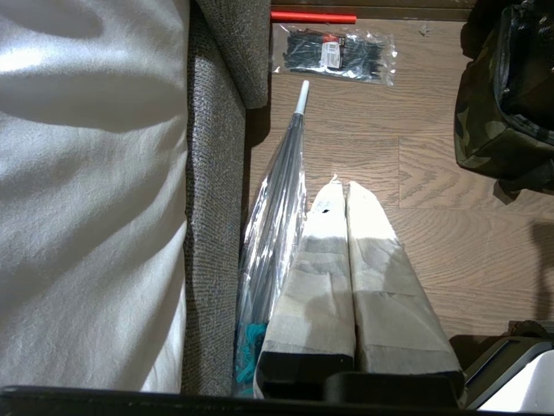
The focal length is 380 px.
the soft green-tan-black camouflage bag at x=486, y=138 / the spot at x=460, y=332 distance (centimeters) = 32
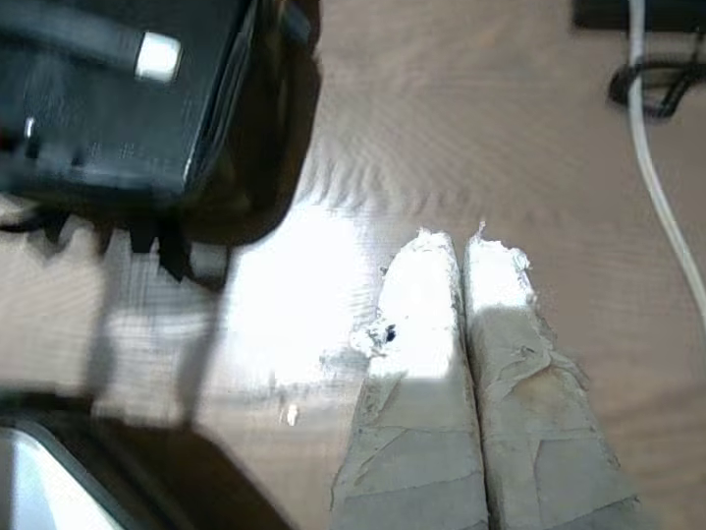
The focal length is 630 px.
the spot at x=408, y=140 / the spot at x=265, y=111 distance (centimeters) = 16
